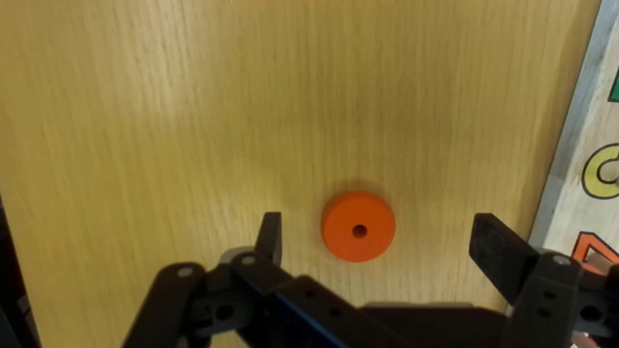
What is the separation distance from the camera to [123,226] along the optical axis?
18.4 centimetres

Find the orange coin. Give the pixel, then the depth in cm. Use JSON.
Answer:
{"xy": [358, 218], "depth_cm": 17.3}

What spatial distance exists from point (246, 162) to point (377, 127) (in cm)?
6.6

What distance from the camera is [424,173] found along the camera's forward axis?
0.18 metres

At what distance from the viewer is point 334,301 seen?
0.291 feet

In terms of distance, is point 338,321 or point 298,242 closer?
point 338,321

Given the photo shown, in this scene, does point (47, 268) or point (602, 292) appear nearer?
point (602, 292)

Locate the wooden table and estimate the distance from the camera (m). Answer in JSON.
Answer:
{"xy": [193, 121], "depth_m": 0.169}

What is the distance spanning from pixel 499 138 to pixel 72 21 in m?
0.20

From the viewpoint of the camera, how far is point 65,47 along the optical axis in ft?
0.52

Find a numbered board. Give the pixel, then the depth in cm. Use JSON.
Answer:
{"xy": [589, 136], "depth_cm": 16.1}

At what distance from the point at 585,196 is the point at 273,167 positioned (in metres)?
0.15

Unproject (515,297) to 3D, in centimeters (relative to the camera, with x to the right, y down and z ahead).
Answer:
(7.4, 4.4, 12.9)

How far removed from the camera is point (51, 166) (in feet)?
0.57

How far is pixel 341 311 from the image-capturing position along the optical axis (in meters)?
0.09

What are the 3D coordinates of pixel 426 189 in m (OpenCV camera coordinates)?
(0.059, 0.007, 0.180)

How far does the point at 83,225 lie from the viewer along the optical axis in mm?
183

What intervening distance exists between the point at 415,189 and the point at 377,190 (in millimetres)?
19

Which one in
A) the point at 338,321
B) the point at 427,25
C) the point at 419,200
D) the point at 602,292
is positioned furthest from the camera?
the point at 419,200

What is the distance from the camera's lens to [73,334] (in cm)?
20.3
